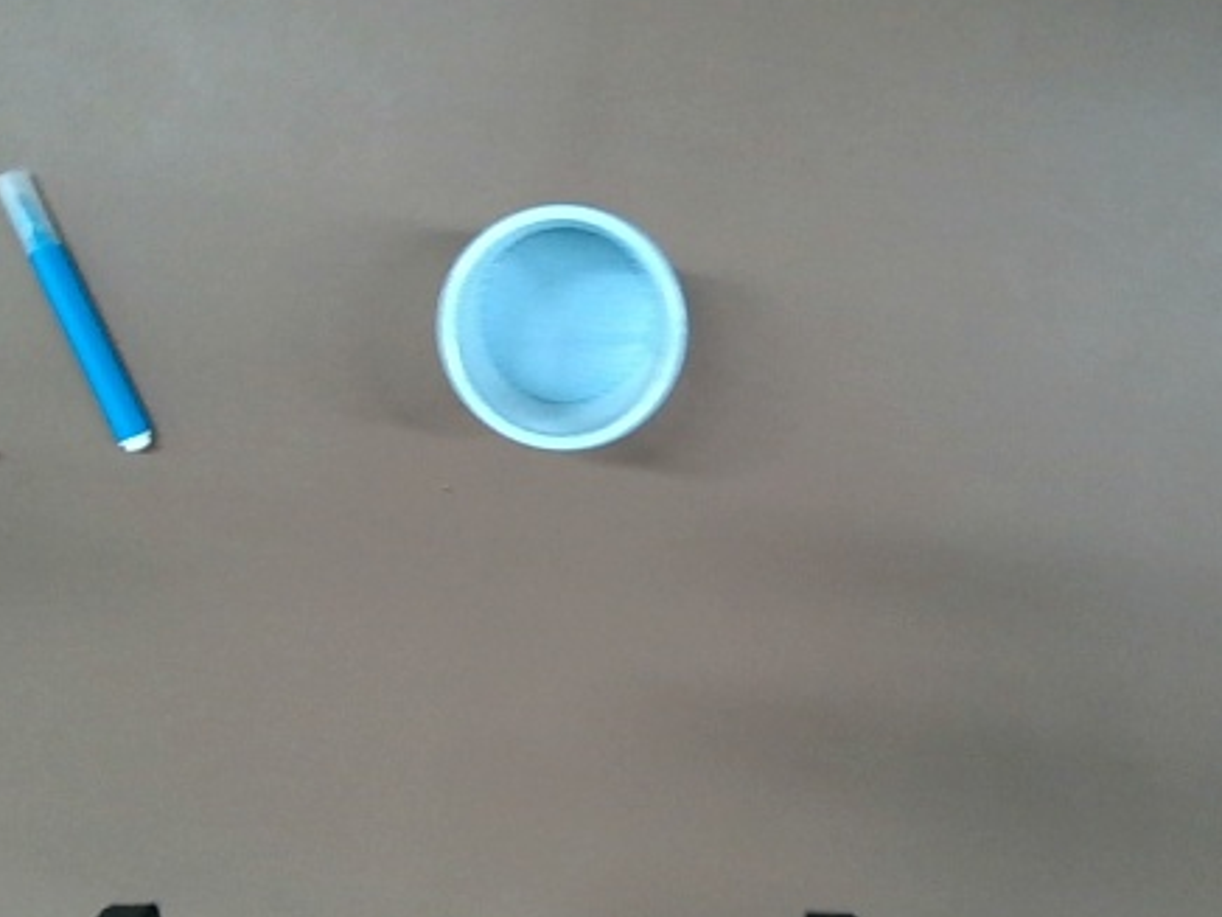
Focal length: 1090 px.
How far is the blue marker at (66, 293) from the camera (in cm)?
48.2
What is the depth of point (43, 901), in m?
0.59
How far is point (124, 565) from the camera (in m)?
0.54
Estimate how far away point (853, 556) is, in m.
0.52
